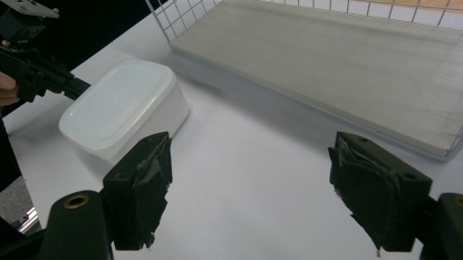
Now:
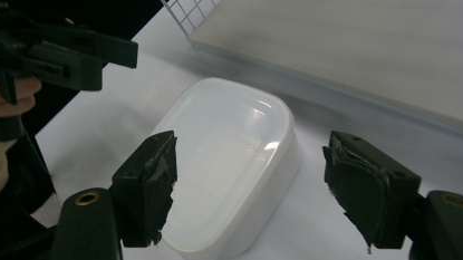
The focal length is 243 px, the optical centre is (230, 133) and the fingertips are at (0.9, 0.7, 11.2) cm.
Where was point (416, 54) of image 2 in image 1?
[346, 74]
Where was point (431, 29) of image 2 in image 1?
[357, 58]
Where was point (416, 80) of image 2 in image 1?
[345, 93]
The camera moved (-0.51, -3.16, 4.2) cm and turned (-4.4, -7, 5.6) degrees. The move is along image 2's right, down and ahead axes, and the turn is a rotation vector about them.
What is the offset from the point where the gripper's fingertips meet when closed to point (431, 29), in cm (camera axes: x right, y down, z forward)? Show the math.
Same point in image 1: (357, 58)
Lens distortion: small
Corrected for the turn = (357, 58) rotated by (4.4, 7, -5.6) degrees = (392, 15)
Disparity in x = 392 − 431 = -39 px
Pixels from centre = 392 − 230 = 162 px
Depth = (focal length × move right − pixels from centre × move ahead) / disparity = (243 × (-0.51) − 162 × 4.2) / (-39) = (-123.93 − 680.4) / (-39) = -804.33 / (-39) = 20.6 cm
Right of the camera ≈ 17.2 cm
Down from the camera ≈ -8.9 cm
From the fingertips = (right, down, depth) − fingertips = (17.2, -8.9, 20.6) − (0.9, 0.7, 11.2) = (16.3, -9.6, 9.4) cm
Is that point where the fingertips would close? no
